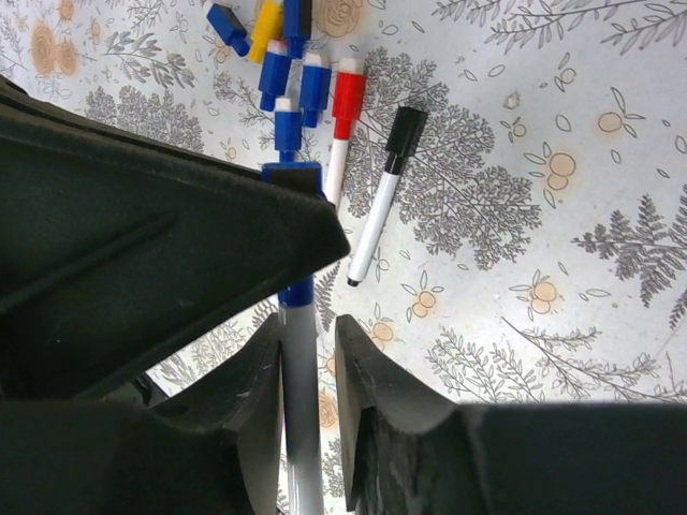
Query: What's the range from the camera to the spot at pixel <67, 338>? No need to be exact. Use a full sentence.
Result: Along the camera's viewing axis, the spot at pixel <67, 338> is 9 cm out.
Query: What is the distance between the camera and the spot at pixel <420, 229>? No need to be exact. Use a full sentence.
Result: Measured from the camera, the spot at pixel <420, 229> is 26 cm away.
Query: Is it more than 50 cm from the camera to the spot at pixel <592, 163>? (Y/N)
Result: N.
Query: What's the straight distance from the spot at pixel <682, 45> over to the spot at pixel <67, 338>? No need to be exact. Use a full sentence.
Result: The real-world distance between the spot at pixel <682, 45> and the spot at pixel <67, 338> is approximately 23 cm.
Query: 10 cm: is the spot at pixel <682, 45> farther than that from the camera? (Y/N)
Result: Y.
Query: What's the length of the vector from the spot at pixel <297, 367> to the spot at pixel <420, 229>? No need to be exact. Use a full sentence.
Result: The estimated distance from the spot at pixel <420, 229> to the spot at pixel <297, 367> is 15 cm.
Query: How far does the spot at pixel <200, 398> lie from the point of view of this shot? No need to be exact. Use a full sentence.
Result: The range from the camera to the spot at pixel <200, 398> is 8 cm.
